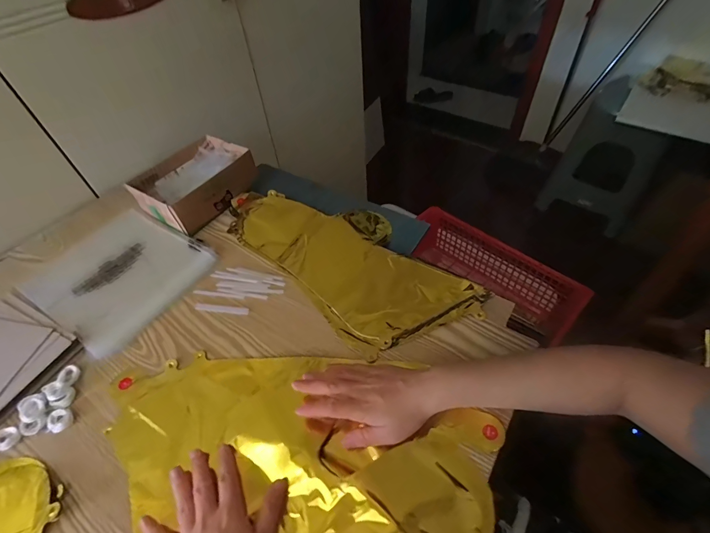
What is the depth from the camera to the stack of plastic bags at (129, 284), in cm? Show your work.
Edge pixels: (61, 327), (172, 228)
Real size across the line of sight ≈ 23.3 cm
Size in the image = √((172 − 61)² + (327 − 228)²) = 149 px
Focal length ≈ 350 px
Depth = focal length × real size / size in the image = 350 × 23.3 / 149 = 54.7 cm
